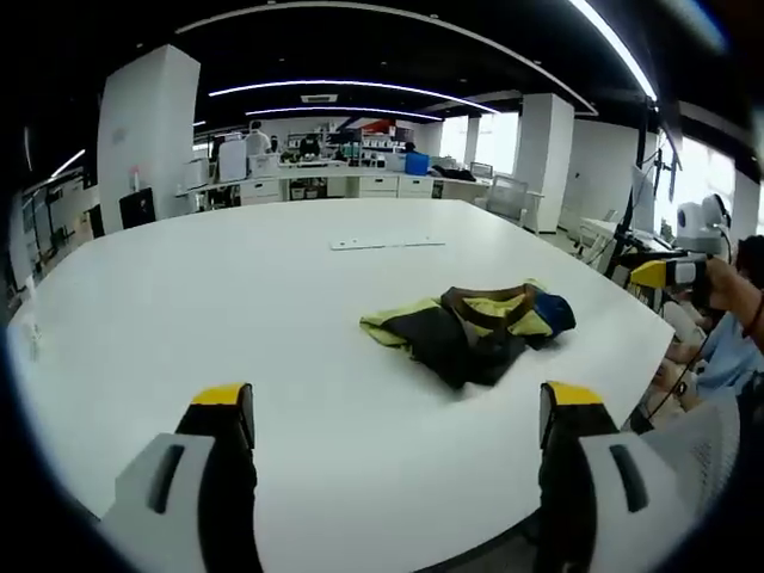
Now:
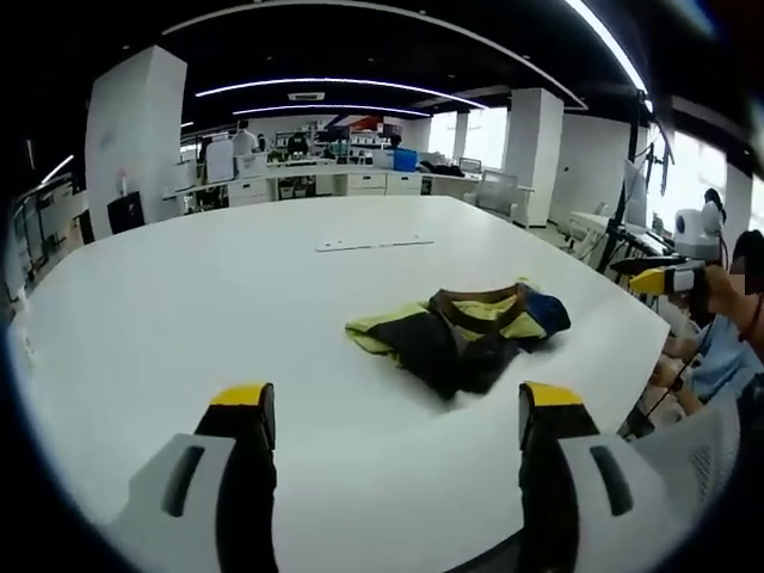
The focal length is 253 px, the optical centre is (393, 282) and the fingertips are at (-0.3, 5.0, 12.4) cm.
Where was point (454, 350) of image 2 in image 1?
[466, 344]
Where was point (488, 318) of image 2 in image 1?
[497, 315]
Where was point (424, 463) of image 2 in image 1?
[434, 452]
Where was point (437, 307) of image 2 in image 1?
[449, 303]
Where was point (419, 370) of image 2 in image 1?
[431, 362]
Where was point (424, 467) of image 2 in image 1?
[434, 455]
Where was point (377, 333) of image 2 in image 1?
[391, 326]
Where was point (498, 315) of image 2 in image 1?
[506, 313]
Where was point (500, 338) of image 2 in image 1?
[508, 334]
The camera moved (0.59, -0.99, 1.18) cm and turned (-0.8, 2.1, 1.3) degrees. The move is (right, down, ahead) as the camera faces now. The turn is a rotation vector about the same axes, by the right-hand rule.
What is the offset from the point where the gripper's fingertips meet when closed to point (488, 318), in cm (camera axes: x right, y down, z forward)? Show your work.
Same point in image 1: (497, 315)
Lens distortion: small
Without the rotation = (497, 315) rotated by (0.8, -2.1, -1.3) degrees = (487, 309)
Disparity in y = 309 - 318 = -9 px, too small to triangulate
Depth by eye ≈ 30.6 cm
Right of the camera ≈ 12.3 cm
Down from the camera ≈ 4.6 cm
Offset = (right, down, depth) - fingertips = (12.3, 4.6, 30.6) - (-0.3, 5.0, 12.4) = (12.6, -0.4, 18.2) cm
Would the fingertips close on that exact spot? no
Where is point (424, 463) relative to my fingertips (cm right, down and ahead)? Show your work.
Same point in image 1: (434, 452)
Lens distortion: too large to triangulate
Depth by eye ≈ 17.2 cm
Right of the camera ≈ 2.6 cm
Down from the camera ≈ 15.4 cm
Offset = (right, down, depth) - fingertips = (2.6, 15.4, 17.2) - (-0.3, 5.0, 12.4) = (2.9, 10.4, 4.8) cm
Would the fingertips close on that exact spot? no
